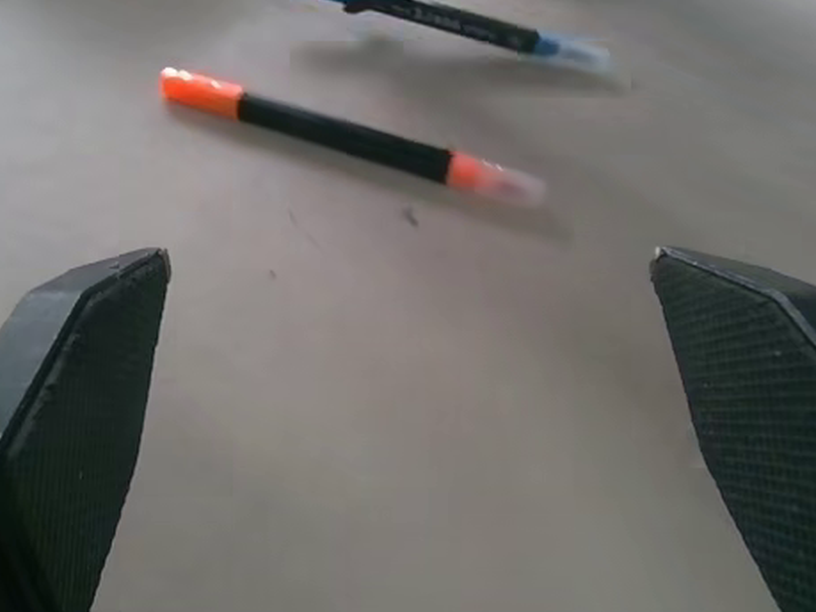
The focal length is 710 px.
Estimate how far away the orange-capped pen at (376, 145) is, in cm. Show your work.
Actual size ≈ 14.0 cm
Opposite edges: (161, 80), (544, 196)
Size in the image = √((544 - 161)² + (196 - 80)²) = 400 px
Distance from the camera = focal length × actual size / size in the image = 710 × 14.0 / 400 = 24.9 cm
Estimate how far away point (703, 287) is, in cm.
8.6
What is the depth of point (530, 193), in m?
0.234
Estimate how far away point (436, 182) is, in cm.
23.8
